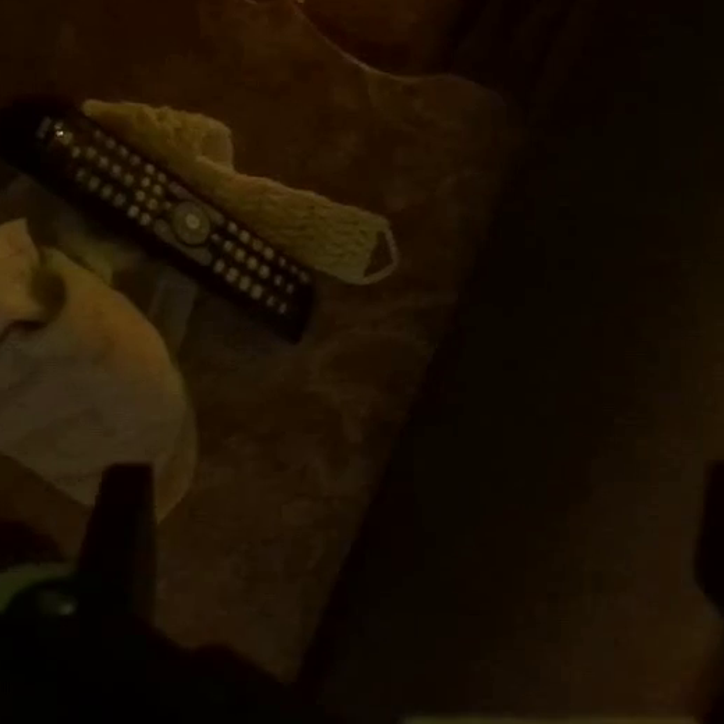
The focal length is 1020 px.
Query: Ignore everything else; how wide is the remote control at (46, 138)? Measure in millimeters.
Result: The remote control at (46, 138): about 43 mm.
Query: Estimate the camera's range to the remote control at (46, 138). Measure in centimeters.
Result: 54 cm.
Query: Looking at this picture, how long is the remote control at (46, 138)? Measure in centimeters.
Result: About 21 cm, I think.
